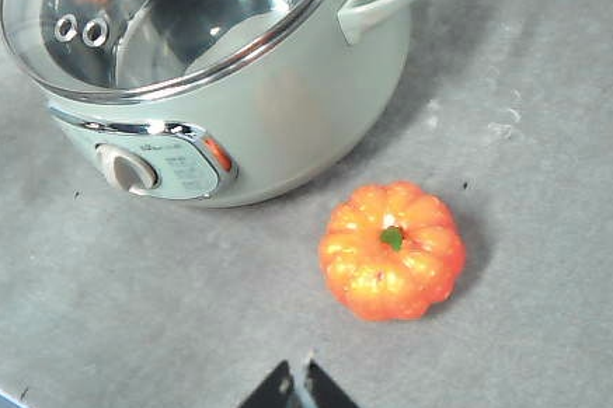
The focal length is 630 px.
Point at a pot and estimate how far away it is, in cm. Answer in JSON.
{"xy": [244, 73], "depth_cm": 32.6}
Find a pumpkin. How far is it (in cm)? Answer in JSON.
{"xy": [390, 250], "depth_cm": 34.6}
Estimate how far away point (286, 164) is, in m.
0.388
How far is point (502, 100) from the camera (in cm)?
42.1
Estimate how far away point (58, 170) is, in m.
0.521
